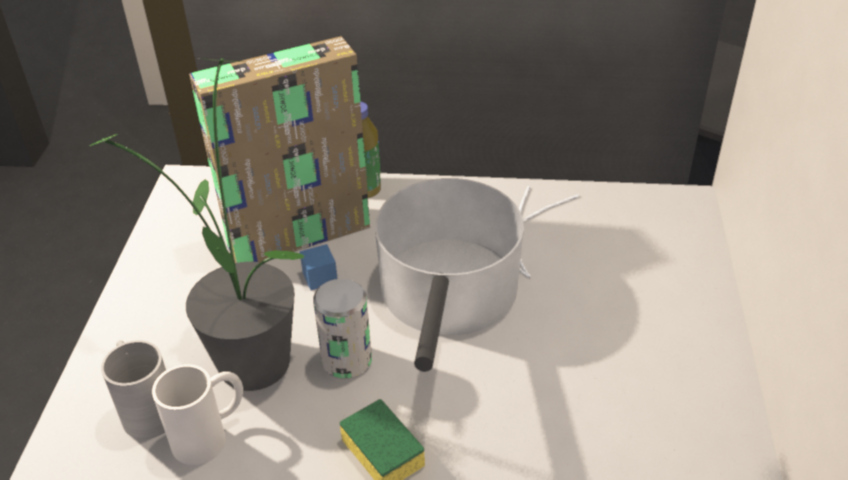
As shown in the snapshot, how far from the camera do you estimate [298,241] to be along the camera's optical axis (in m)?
1.363

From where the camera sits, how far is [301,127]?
1.242 m

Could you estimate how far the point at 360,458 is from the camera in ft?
3.548

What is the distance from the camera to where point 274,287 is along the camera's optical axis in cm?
114.5

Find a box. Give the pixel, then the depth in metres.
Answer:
[287, 147], 1.252 metres

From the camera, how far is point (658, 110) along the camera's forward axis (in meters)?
1.679

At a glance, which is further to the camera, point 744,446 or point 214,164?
point 214,164

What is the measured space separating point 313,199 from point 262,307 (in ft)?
0.828

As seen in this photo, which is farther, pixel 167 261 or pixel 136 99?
pixel 136 99

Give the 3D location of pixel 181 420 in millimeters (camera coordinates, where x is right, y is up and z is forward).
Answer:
(-273, -203, 1038)

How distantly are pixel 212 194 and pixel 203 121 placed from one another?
0.976 ft

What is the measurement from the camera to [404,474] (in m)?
1.067

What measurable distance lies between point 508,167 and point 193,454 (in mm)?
924

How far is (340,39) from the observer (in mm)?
1239

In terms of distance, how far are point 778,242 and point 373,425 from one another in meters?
0.535

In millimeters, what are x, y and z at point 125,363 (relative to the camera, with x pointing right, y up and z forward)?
(-363, -150, 1121)

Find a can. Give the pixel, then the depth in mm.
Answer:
[343, 328], 1122 mm

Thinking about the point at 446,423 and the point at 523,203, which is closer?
the point at 446,423

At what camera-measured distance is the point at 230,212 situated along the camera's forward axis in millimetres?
1276
